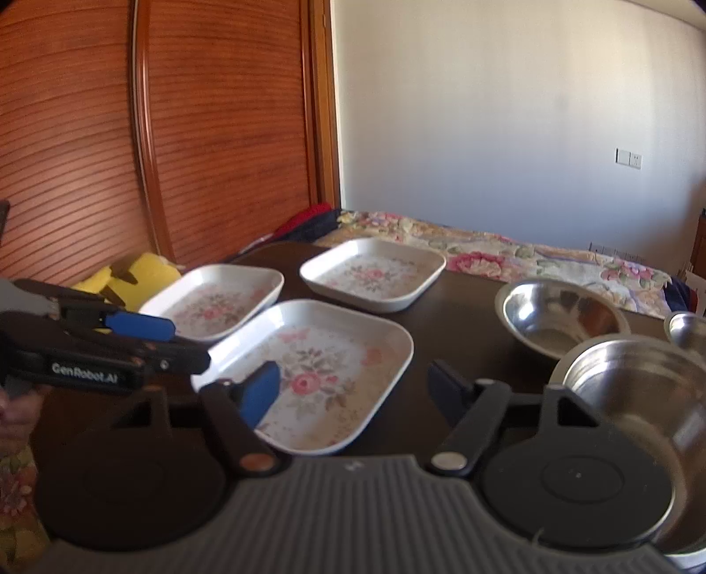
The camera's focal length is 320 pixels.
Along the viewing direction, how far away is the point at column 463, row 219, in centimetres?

roughly 203.0 centimetres

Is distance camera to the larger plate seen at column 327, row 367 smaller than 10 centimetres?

no

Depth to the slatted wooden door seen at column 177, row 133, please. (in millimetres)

roughly 739 millimetres

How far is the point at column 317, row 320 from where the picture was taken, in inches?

roughly 12.3 inches

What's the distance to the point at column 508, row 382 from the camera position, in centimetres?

roughly 23.3 centimetres

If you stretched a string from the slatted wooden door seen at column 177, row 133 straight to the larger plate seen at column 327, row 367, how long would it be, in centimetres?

roughly 83.8 centimetres

